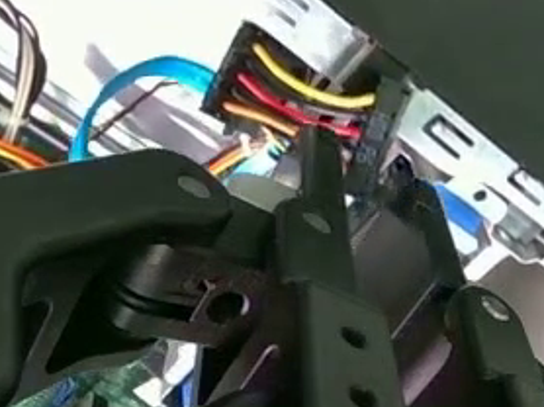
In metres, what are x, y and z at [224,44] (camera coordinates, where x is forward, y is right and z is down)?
(0.334, -0.020, -0.067)

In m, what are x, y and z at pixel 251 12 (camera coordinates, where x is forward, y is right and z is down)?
(0.157, -0.004, -0.038)

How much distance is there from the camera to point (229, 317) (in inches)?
4.50

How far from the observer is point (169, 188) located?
0.109 metres

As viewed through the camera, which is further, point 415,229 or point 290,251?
point 415,229

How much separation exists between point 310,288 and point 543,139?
0.297 feet

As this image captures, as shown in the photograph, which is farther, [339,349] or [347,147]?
[347,147]

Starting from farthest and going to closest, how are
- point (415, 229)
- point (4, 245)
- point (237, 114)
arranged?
point (237, 114) → point (415, 229) → point (4, 245)

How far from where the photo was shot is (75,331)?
10.5cm

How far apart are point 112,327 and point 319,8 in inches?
3.17

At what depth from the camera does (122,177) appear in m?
0.106

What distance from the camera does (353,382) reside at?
84mm

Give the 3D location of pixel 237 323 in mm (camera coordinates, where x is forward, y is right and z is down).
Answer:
(114, -5, 18)

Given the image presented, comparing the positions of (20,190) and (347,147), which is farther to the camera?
(347,147)

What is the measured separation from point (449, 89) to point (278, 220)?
0.059m

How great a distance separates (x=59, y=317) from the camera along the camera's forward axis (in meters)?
0.098

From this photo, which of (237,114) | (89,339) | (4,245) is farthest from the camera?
(237,114)

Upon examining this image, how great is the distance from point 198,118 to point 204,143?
1.2cm

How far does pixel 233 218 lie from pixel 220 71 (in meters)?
0.078

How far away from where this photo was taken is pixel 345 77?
0.540 ft

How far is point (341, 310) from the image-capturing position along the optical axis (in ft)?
0.314

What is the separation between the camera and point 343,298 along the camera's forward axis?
3.88 inches

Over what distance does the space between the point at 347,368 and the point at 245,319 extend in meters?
0.031
